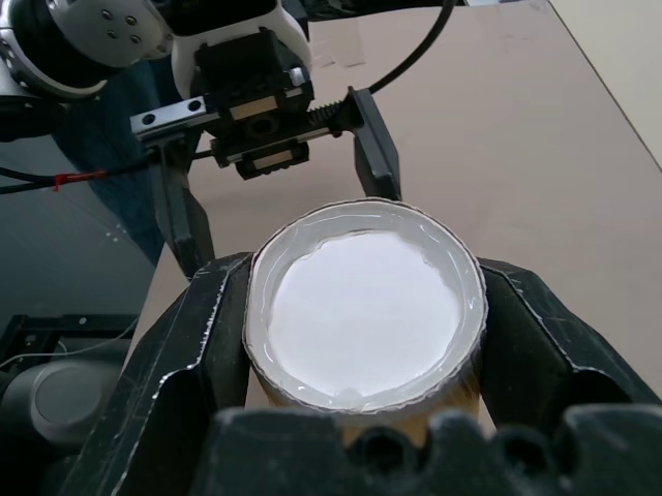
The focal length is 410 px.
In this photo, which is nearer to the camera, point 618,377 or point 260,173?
point 618,377

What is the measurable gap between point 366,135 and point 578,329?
0.118 meters

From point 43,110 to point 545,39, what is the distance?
49.0 cm

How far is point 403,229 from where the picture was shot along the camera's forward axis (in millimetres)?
97

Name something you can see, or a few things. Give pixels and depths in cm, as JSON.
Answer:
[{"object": "held cup", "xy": [367, 300], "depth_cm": 8.9}]

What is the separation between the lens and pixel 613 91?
38.1 centimetres

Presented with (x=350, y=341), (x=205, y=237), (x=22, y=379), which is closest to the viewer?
(x=350, y=341)

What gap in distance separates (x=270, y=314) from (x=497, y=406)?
0.163 feet

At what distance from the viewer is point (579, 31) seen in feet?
1.475

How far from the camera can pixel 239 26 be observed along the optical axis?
0.168 meters

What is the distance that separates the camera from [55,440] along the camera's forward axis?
373 millimetres

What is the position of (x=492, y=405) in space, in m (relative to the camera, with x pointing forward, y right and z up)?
(0.082, 0.033, -0.032)

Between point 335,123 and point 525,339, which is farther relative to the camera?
point 335,123

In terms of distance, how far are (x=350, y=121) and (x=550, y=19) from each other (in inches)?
17.26

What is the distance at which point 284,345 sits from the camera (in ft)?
0.275

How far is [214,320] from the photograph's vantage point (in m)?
0.069

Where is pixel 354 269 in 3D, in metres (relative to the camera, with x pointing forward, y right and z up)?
(0.094, 0.006, -0.005)

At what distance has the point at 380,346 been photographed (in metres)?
0.081
